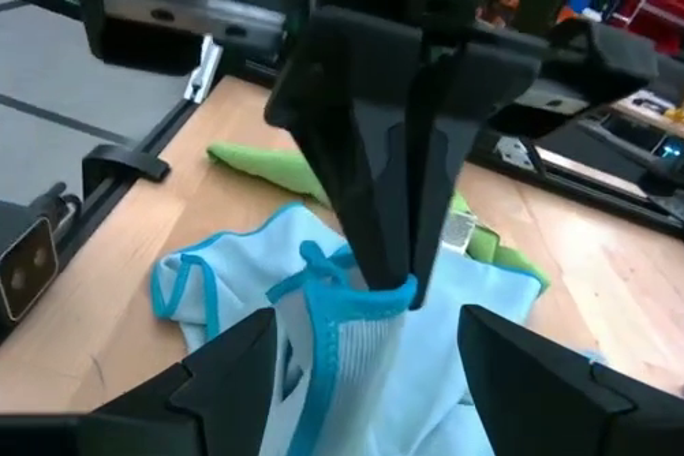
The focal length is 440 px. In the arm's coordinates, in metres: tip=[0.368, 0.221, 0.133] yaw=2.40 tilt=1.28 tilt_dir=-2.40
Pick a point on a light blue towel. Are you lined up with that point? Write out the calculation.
Light blue towel: at (350, 357)
Spot straight below the gripper: (367, 324)
Error right in the picture: about -0.002 m
Error up in the picture: about -0.005 m
Picture right, in the arm's axes = (cos(yaw), sin(yaw)) = (cos(2.40), sin(2.40)) = (-0.737, 0.675)
Picture up, in the arm's axes = (-sin(yaw), cos(yaw)) = (-0.675, -0.737)
Move = error right * picture right + error up * picture up = -0.002 * (-0.737, 0.675) + (-0.005) * (-0.675, -0.737) = (0.005, 0.002) m
Target = tip + move = (0.368, 0.221) + (0.005, 0.002) = (0.373, 0.223) m
Length of the move = sqrt(0.005^2 + 0.002^2) = 0.005 m
Lined up (within 0.02 m)? 0.005 < 0.02, so yes
